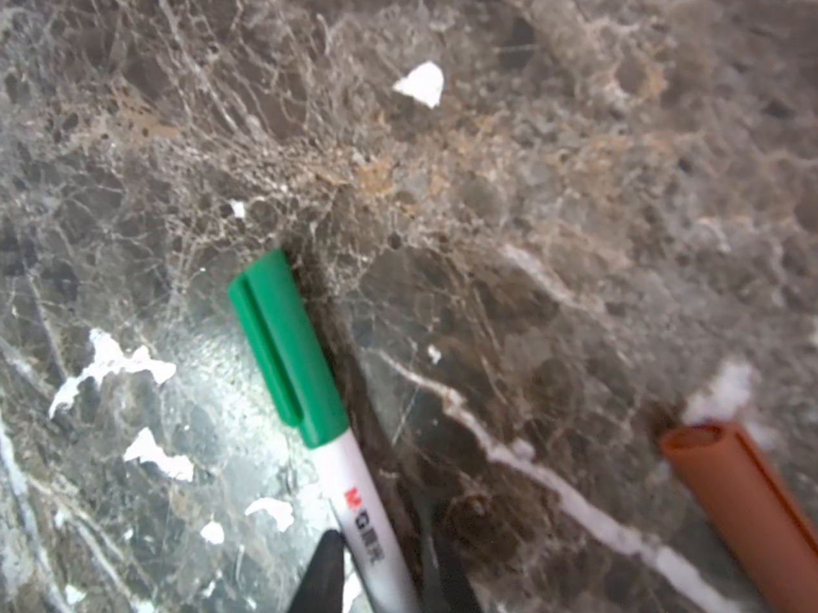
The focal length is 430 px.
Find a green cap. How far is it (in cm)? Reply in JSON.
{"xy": [268, 305], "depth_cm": 9.4}
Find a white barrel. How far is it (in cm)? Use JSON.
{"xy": [345, 478], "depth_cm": 9.5}
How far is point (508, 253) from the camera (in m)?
0.092
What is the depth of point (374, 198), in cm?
9.9
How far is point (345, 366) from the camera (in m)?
0.102
